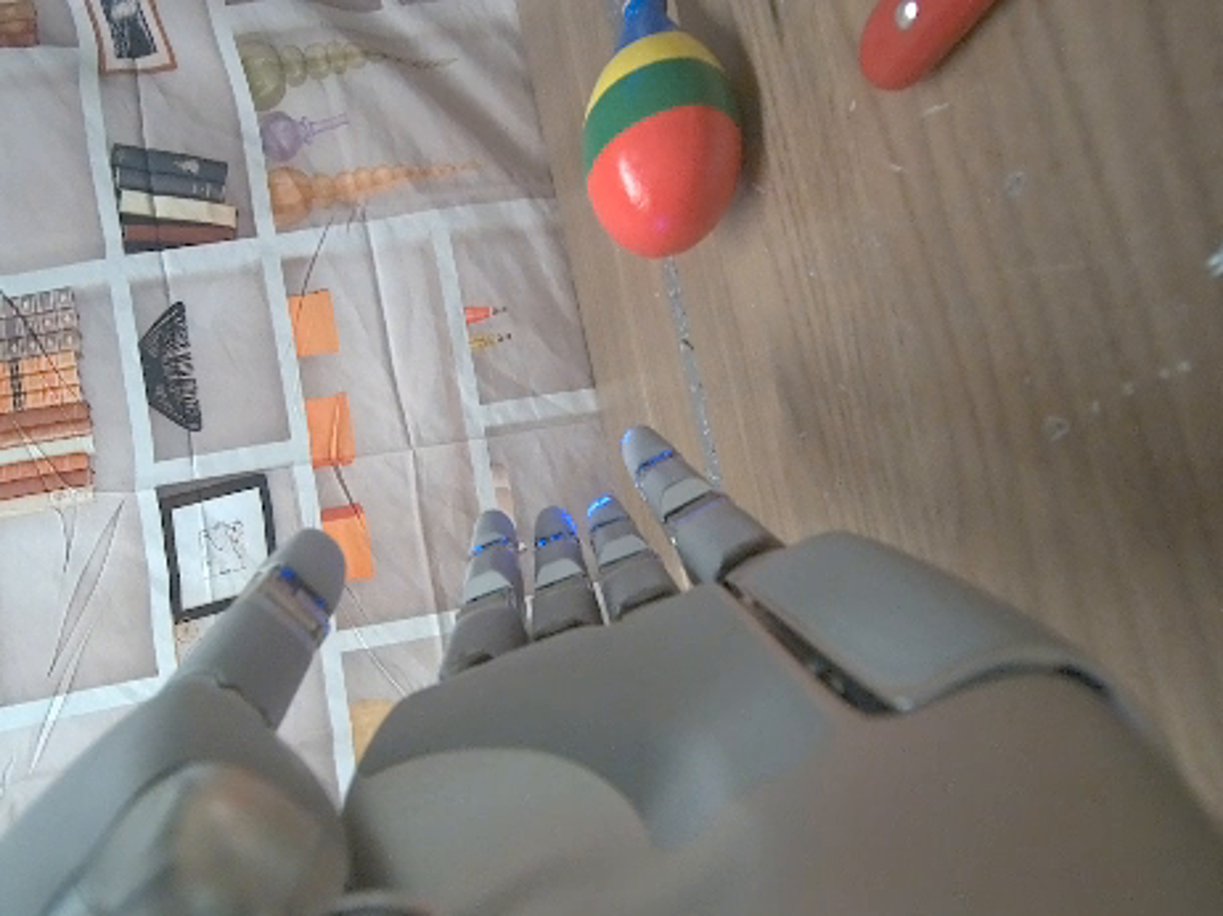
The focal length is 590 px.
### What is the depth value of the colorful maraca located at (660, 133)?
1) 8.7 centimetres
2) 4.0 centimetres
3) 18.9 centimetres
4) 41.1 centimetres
3) 18.9 centimetres

